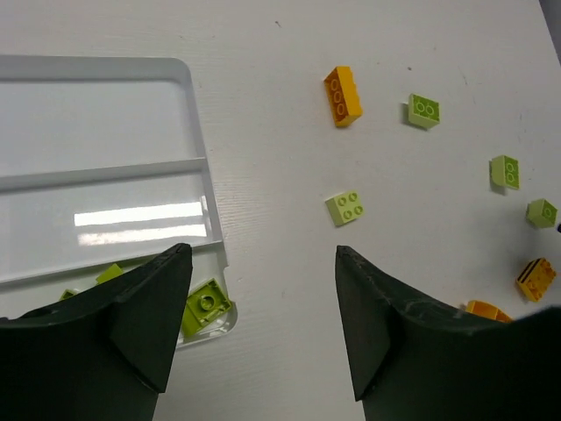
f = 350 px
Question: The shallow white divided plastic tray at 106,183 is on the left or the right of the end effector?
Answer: left

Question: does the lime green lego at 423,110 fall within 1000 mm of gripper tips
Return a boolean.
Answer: true

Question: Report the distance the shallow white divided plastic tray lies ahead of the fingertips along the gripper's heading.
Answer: 140 mm

